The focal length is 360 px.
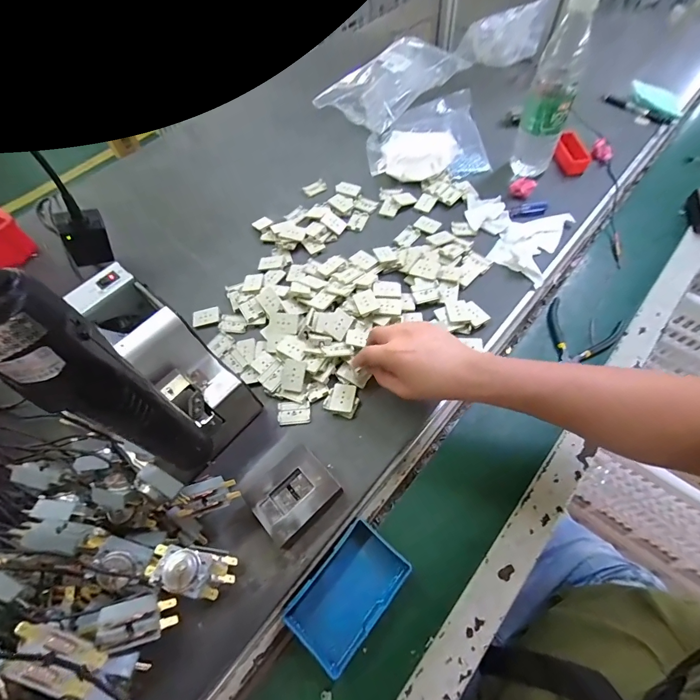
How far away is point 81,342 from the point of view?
6.75 inches

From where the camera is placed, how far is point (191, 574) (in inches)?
10.52

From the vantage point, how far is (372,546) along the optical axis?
1.209ft

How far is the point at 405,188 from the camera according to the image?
60.6cm

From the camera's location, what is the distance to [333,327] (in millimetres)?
457

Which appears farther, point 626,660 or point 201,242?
point 201,242

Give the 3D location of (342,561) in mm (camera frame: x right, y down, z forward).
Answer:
(-8, 214, 366)

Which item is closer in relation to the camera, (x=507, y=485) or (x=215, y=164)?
(x=507, y=485)

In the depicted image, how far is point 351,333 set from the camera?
461 millimetres

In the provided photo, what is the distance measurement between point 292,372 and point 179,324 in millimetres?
142

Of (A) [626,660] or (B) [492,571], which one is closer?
(A) [626,660]

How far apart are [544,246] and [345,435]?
0.390 metres

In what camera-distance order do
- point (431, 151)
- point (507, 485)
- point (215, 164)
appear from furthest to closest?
point (215, 164) > point (431, 151) > point (507, 485)

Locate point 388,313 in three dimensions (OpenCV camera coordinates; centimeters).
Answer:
(4.9, -4.7, 46.7)

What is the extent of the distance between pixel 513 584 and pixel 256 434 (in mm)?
312

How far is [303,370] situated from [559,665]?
1.160ft

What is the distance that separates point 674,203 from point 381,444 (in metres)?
0.635

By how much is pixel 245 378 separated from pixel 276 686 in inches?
12.08

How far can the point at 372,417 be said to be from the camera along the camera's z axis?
0.424m

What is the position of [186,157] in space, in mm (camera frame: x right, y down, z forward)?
(-336, -396, 744)

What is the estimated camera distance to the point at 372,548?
36.8cm

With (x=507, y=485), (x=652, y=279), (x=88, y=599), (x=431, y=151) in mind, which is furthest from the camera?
(x=431, y=151)

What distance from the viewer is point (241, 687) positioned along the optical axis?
33.5 cm
